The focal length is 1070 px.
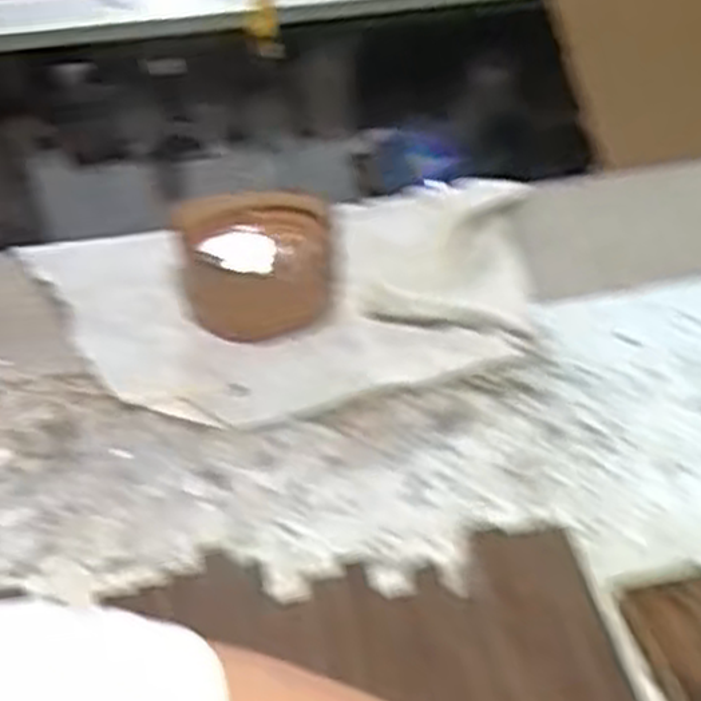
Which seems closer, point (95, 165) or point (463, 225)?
point (463, 225)

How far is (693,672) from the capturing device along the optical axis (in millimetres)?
457

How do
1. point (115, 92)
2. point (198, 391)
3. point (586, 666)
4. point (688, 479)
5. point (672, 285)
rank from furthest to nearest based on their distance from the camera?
point (115, 92) → point (672, 285) → point (198, 391) → point (688, 479) → point (586, 666)

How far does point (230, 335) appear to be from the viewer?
0.687 meters

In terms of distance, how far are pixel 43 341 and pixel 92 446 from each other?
0.118 metres

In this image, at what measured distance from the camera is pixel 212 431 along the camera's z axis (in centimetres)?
61.3

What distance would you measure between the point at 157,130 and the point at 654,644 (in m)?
1.418

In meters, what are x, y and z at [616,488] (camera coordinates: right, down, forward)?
(0.139, 0.073, 0.571)

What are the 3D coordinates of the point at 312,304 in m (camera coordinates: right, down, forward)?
(-0.025, -0.030, 0.688)

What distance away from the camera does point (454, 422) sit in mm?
613

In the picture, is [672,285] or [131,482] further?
[672,285]

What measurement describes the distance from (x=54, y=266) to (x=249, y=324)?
177 mm

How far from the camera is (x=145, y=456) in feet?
1.965

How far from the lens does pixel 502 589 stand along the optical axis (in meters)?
0.451

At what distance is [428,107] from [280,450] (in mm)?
1222

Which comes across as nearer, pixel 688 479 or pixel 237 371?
pixel 688 479

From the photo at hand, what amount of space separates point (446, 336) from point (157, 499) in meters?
0.205

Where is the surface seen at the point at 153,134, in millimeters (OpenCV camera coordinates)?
(-325, -353, 1739)

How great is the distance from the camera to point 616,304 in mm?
700

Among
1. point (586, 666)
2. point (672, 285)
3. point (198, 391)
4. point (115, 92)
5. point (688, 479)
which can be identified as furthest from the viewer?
point (115, 92)

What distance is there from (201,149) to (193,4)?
0.418 metres

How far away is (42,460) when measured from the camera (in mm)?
597

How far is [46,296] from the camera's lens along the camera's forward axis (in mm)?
723
